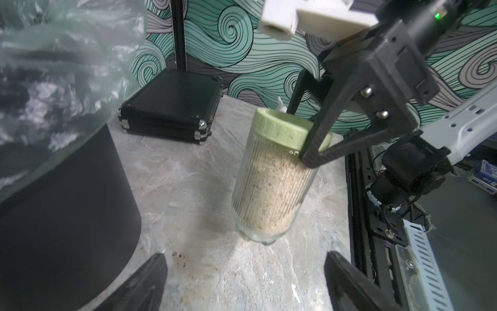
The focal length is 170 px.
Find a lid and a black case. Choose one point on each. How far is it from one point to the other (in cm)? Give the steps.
Lid: at (280, 126), depth ≈ 13.9 cm
Black case: at (171, 109), depth ≈ 43.6 cm
Gap across the image ≈ 23.1 cm
Depth gap = 43.6 − 13.9 = 29.7 cm
Distance = √(gap across the image² + depth gap²) = √(23.1² + 29.7²) = 37.6 cm
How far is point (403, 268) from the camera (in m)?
0.30
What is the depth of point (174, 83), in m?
0.54
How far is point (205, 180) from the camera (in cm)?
37.8
